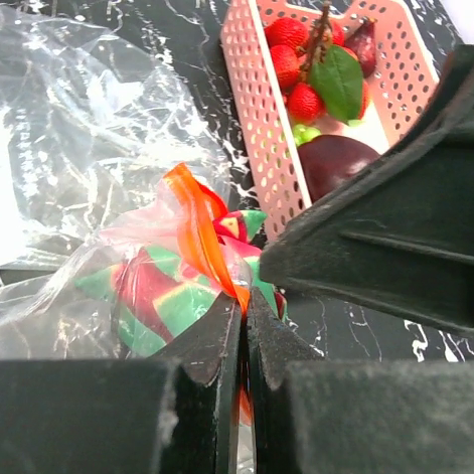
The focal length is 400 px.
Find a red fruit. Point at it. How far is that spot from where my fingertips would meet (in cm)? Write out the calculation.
Where the fingertips would meet: pixel (243, 294), depth ≈ 14.9 cm
Red fruit: pixel (306, 106), depth ≈ 36.9 cm
Forward = object depth − fingertip depth = 36.9 − 14.9 = 22.0 cm
Right of the fingertips ≈ 5.6 cm
Down from the fingertips ≈ -14.8 cm
Distance = √(forward² + right² + down²) = √(22.0² + 5.6² + (-14.8)²) = 27.1 cm
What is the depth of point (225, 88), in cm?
40.1
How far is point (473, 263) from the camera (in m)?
0.12
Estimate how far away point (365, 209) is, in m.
0.13
